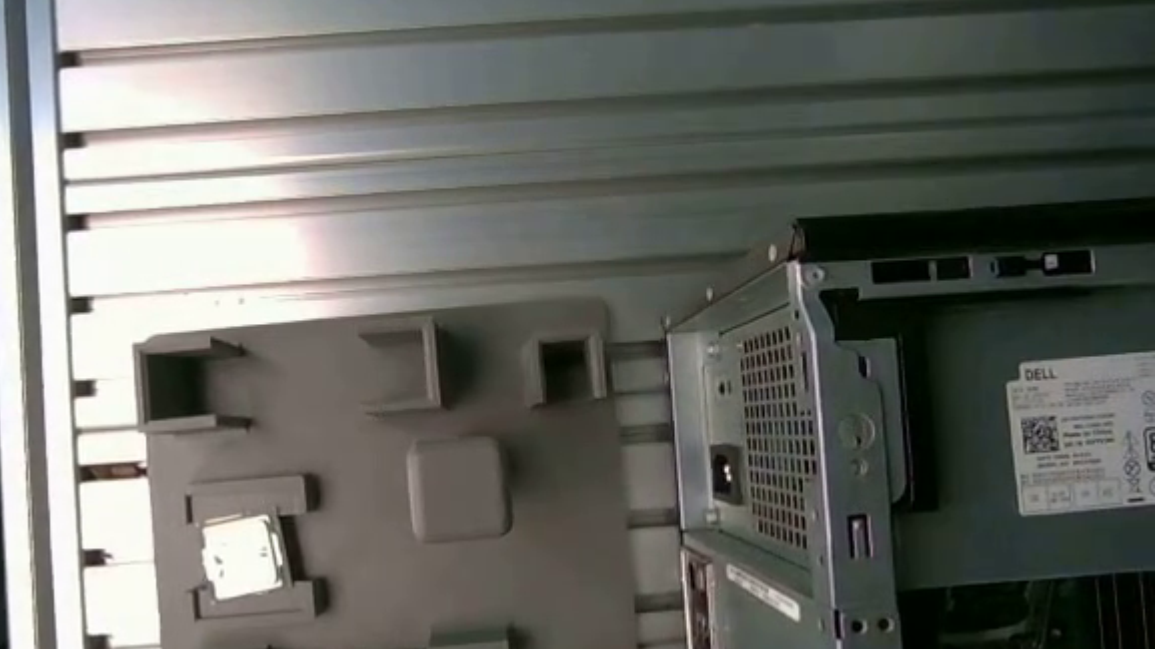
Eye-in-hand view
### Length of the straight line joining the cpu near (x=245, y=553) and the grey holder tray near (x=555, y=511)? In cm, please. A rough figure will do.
14 cm

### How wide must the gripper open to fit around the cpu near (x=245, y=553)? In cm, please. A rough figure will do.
4 cm

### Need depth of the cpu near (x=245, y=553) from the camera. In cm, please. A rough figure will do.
35 cm

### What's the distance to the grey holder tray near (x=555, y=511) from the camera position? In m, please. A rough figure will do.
0.37 m

